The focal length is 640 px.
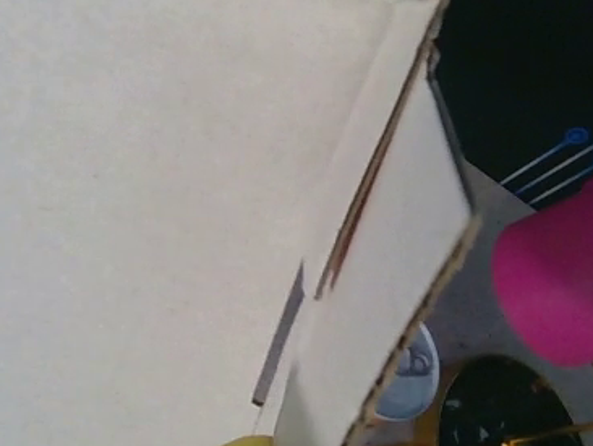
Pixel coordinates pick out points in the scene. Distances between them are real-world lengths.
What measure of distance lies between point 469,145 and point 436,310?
0.173 metres

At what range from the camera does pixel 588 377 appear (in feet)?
1.832

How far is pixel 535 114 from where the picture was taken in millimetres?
544

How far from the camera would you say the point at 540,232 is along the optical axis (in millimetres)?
321

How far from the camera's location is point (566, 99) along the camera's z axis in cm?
52.5

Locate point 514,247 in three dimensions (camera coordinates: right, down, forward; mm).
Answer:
(111, 13, 328)

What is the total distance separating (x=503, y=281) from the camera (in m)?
0.324

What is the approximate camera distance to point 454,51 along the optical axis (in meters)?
0.519

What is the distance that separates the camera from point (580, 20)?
47.1 centimetres

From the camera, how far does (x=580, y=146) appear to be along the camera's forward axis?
0.556 m

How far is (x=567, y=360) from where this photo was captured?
320 millimetres

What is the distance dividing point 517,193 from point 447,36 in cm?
18.5

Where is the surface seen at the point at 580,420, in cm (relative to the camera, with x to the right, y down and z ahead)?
(23.6, 16.4, 52.8)

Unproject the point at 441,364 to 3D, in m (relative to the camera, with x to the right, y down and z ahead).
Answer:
(0.108, 0.106, 0.477)
